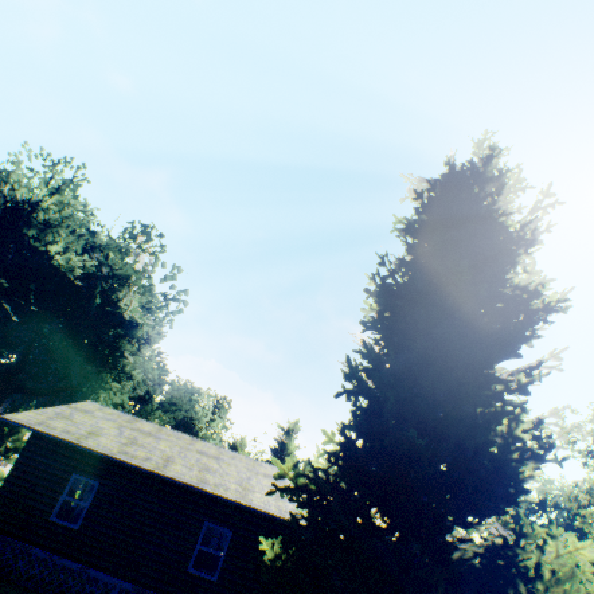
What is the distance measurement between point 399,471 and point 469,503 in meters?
1.84

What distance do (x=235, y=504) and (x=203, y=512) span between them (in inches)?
64.1

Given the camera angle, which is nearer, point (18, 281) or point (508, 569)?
point (508, 569)

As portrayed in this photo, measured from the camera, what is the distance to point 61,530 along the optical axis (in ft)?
44.8

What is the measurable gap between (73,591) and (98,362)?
62.0 feet

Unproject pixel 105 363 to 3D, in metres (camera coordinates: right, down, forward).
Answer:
(-13.95, 4.90, 30.27)

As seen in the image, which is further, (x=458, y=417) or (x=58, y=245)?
(x=58, y=245)

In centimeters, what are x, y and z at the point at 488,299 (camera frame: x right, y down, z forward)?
(631, 12, 1466)

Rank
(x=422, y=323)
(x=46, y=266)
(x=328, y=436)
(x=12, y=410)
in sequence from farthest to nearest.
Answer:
1. (x=12, y=410)
2. (x=46, y=266)
3. (x=328, y=436)
4. (x=422, y=323)

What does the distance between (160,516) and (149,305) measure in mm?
21222

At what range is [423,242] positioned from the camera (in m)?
16.9

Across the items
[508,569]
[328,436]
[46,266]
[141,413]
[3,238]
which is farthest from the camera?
[141,413]

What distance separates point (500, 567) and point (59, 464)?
13981 mm

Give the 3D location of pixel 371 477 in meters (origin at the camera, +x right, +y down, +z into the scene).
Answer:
(2.02, 4.98, 11.61)

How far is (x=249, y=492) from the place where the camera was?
15.0 m

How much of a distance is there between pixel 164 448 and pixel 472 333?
1230 cm

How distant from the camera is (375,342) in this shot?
1549cm

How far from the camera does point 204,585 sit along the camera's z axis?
13.5m

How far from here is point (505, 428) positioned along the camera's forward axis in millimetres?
11641

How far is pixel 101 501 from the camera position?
1423cm

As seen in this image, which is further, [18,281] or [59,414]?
[18,281]

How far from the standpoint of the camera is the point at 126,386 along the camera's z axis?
30.0 metres

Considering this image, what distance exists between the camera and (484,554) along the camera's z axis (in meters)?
12.0
